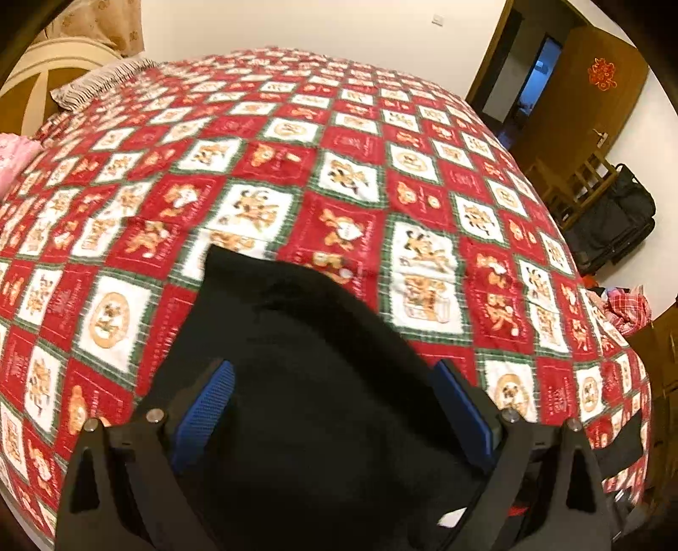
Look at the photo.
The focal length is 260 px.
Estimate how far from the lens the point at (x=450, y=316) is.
About 9.1 inches from the camera.
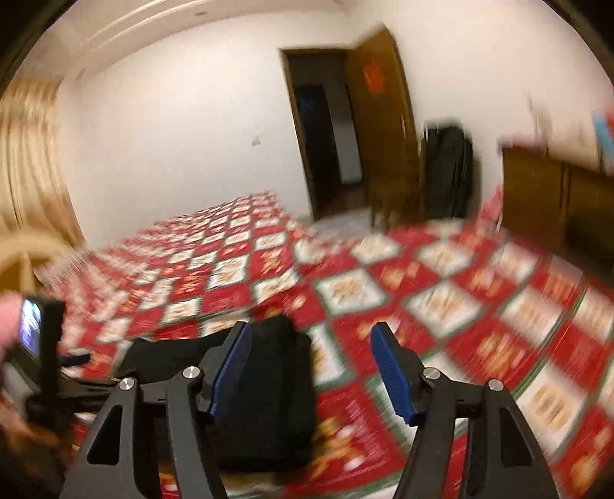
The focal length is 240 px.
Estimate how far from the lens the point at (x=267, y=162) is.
About 89.9 inches from the camera.
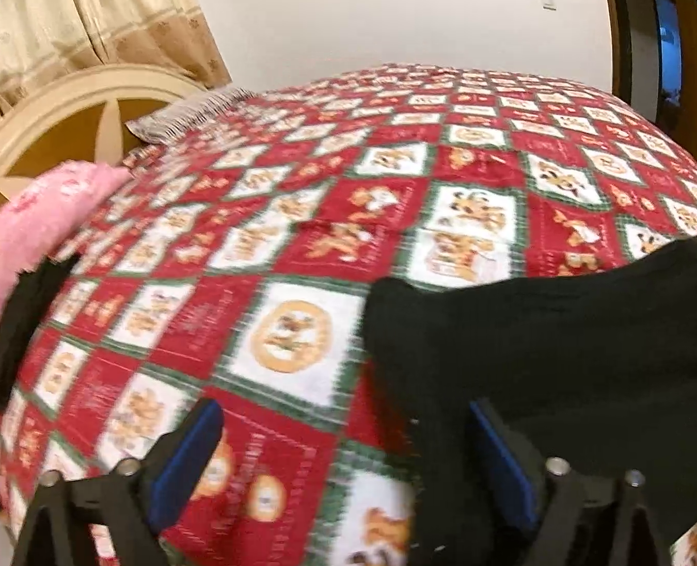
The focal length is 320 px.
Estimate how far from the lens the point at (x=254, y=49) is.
About 62.0 inches from the camera.
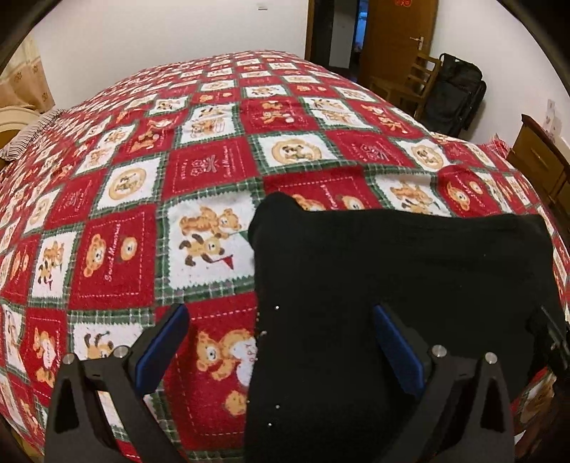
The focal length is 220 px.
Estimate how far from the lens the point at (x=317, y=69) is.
About 21.2 inches from the camera.
